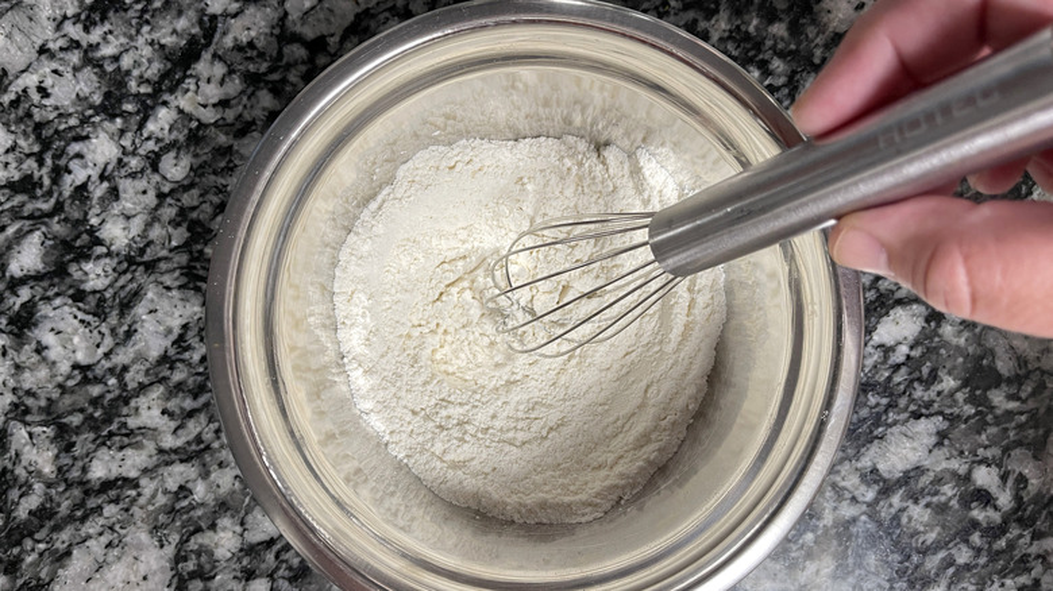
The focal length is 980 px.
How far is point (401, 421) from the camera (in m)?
0.37
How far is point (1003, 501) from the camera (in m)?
0.40
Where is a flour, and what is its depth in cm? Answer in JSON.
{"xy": [470, 367], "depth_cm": 37.2}
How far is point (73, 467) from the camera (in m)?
0.38
